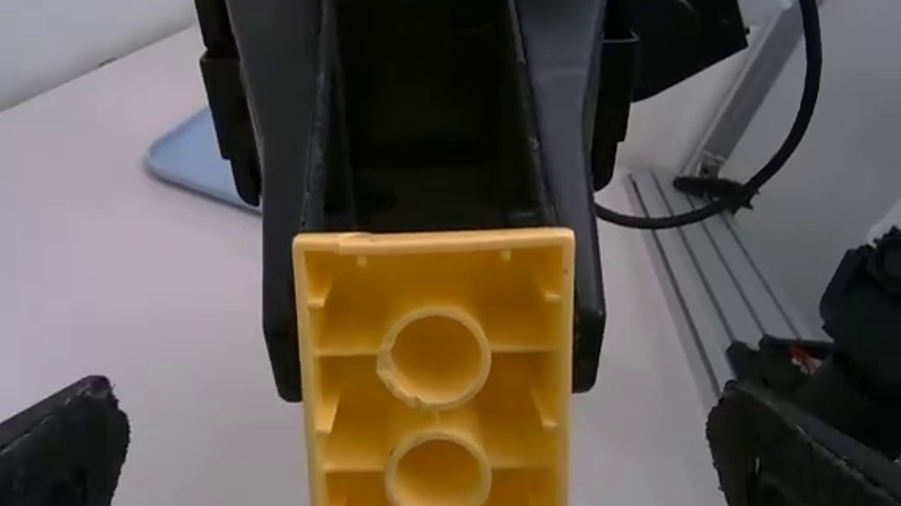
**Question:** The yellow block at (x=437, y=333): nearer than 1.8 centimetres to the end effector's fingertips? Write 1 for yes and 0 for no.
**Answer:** 0

